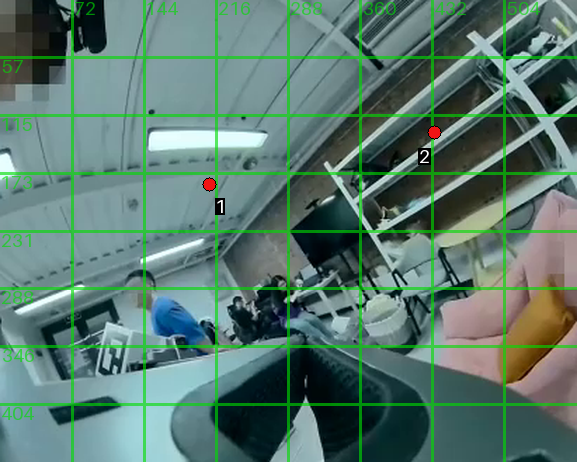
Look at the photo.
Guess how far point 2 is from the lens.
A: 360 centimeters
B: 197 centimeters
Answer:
B: 197 centimeters
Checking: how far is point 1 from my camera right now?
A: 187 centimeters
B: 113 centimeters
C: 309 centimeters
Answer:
C: 309 centimeters
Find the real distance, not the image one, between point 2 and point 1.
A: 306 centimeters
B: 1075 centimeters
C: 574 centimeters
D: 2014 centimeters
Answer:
A: 306 centimeters
